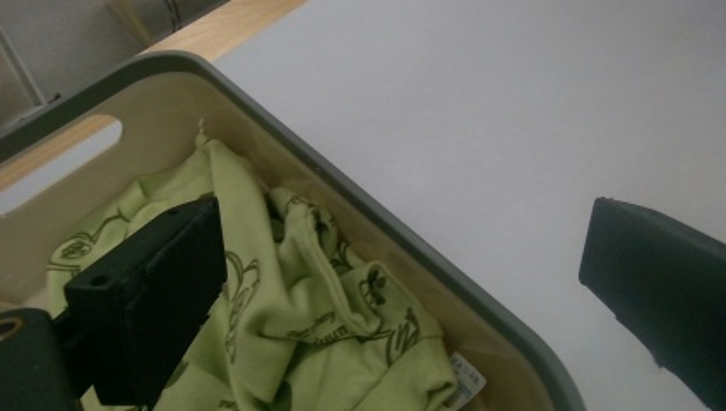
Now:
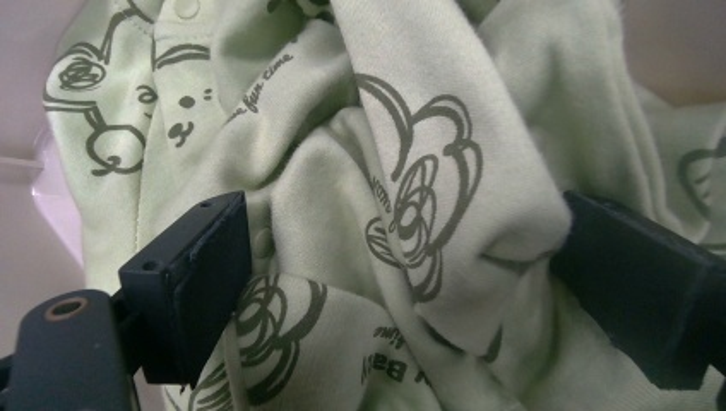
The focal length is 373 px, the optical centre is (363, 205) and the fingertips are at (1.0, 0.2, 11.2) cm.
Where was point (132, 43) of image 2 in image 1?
[113, 233]
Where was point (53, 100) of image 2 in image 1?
[53, 264]
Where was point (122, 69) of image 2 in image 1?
[102, 247]
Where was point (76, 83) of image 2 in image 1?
[70, 255]
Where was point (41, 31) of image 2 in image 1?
[60, 226]
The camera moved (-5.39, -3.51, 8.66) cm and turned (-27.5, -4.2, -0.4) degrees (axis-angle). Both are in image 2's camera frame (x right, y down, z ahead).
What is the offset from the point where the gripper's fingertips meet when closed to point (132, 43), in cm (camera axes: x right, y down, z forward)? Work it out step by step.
Match in image 1: (113, 233)
Lens distortion: small
With the camera's turn undone = (113, 233) rotated by (27.5, 4.2, 0.4) degrees = (133, 46)
Shift in y = 46 - 43 = 3 px, too small to triangulate
Depth ≈ 13.7 cm
Right of the camera = (x - centre x) × depth / focal length = (132 - 363) × 13.7 / 373 = -8.5 cm
Down from the camera = (y - centre y) × depth / focal length = (43 - 205) × 13.7 / 373 = -6.0 cm
Offset = (right, down, depth) - fingertips = (-8.5, -6.0, 13.7) - (1.0, 0.2, 11.2) = (-9.5, -6.2, 2.5) cm
Between the fingers? no
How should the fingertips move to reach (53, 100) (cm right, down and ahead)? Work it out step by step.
Match in image 1: (53, 264)
Lens distortion: small
With the camera's turn undone = (53, 264) rotated by (27.5, 4.2, 0.4) degrees = (85, 80)
Shift in x = 85 - 53 = 32 px
Pixels from centre = 85 - 363 = -278 px
Depth = (focal length × move right - pixels from centre × move ahead) / shift = (373 × (-5.39) - (-278) × 8.66) / 32 = (-2010.47 - (-2407.48)) / 32 = 397.01 / 32 = 12.4 cm
Right of the camera = (x - centre x) × depth / focal length = (53 - 363) × 12.4 / 373 = -10.3 cm
Down from the camera = (y - centre y) × depth / focal length = (100 - 205) × 12.4 / 373 = -3.5 cm
Offset = (right, down, depth) - fingertips = (-10.3, -3.5, 12.4) - (1.0, 0.2, 11.2) = (-11.3, -3.7, 1.2) cm
Between the fingers? no
